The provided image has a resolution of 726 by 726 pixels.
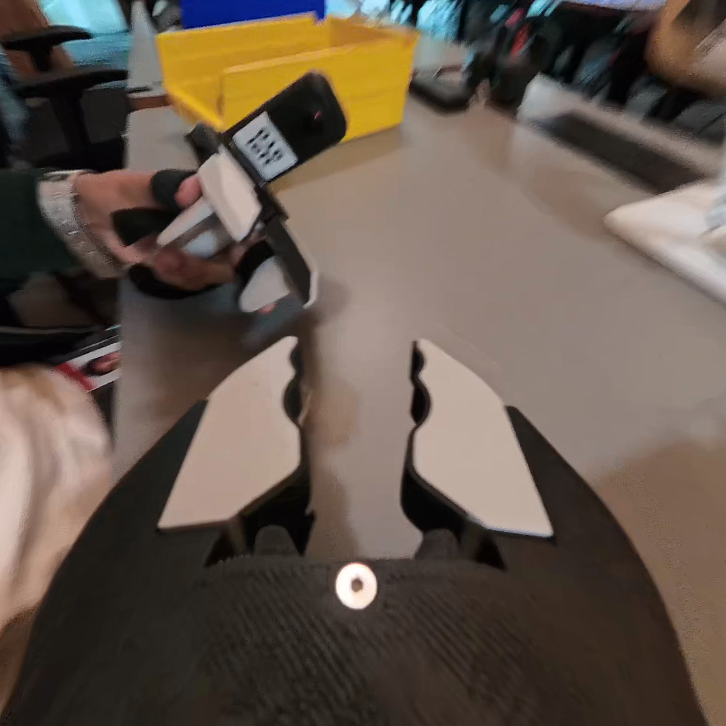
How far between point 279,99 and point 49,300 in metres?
1.546

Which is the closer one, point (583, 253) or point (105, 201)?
point (105, 201)

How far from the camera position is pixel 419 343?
12.6 cm

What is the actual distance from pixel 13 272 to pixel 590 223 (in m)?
0.541

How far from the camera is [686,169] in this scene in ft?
1.389

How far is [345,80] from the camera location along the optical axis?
407mm

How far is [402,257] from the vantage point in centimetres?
31.5

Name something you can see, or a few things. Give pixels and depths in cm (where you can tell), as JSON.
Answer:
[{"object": "grey table", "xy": [474, 265], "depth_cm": 30.8}, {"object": "blue box", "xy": [251, 3], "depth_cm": 61.4}, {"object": "yellow crate", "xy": [305, 66]}]

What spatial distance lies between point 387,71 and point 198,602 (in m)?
0.576

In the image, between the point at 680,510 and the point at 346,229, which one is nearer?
the point at 680,510

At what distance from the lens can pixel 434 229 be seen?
0.343m

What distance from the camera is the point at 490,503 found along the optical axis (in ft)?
0.223

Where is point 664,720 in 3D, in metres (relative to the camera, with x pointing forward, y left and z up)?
(0.043, -0.038, -0.045)

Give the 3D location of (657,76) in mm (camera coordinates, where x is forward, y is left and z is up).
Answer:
(1457, -1313, 1274)

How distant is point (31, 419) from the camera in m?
0.228

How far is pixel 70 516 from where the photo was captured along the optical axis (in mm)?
208

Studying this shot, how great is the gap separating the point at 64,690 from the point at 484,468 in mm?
77
